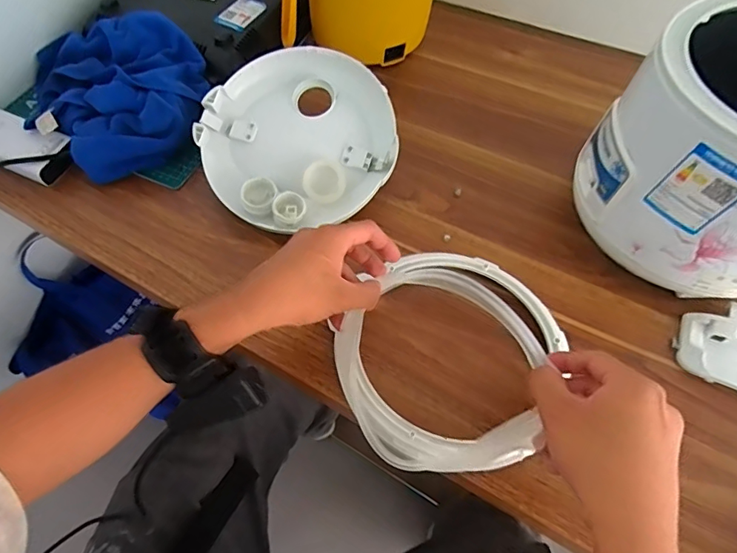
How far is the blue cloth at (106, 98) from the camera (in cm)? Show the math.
Edges: (34, 85), (210, 85)
Real size ~ 21.9 cm
Size in the image = 210 - 34 = 176 px
Focal length ~ 460 px
Depth = focal length * real size / size in the image = 460 * 21.9 / 176 = 57.2 cm
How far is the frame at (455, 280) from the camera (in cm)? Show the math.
Edges: (333, 349), (568, 349)
Real size ~ 19.3 cm
Size in the image = 568 - 333 = 235 px
Depth = focal length * real size / size in the image = 460 * 19.3 / 235 = 37.8 cm
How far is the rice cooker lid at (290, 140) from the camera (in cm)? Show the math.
Edges: (192, 136), (398, 136)
Real size ~ 22.3 cm
Size in the image = 398 - 192 = 206 px
Depth = focal length * real size / size in the image = 460 * 22.3 / 206 = 49.8 cm
